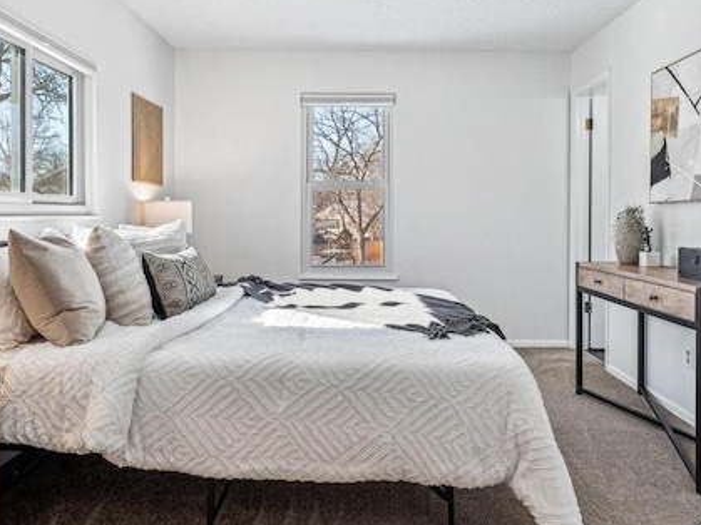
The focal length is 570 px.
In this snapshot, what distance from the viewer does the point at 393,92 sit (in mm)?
4716

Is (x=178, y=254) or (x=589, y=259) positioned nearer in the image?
(x=178, y=254)

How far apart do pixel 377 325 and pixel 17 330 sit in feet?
4.42

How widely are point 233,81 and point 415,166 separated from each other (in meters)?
1.67

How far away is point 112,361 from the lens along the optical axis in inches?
73.9

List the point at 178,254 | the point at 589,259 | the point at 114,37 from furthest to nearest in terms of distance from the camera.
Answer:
the point at 589,259 → the point at 114,37 → the point at 178,254

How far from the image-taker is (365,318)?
8.49ft

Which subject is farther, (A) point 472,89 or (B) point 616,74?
(A) point 472,89

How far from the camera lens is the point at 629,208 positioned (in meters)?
3.44

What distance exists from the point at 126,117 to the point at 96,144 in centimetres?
48

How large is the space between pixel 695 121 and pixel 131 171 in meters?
3.45

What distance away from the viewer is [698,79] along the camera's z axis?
2.94 m

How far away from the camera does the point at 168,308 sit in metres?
2.57

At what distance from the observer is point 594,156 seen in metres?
4.53

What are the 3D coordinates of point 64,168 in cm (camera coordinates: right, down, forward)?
(-164, -54, 330)

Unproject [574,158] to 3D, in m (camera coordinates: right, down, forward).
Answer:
(1.84, -0.86, 4.64)

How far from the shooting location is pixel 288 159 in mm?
4777

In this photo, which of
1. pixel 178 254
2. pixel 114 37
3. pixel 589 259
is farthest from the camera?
pixel 589 259

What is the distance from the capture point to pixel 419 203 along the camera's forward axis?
4765 millimetres

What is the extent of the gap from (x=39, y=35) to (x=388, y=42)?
101 inches

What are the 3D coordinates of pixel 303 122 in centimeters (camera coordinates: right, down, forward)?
(-39, -117, 477)

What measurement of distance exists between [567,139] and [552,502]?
3.66m
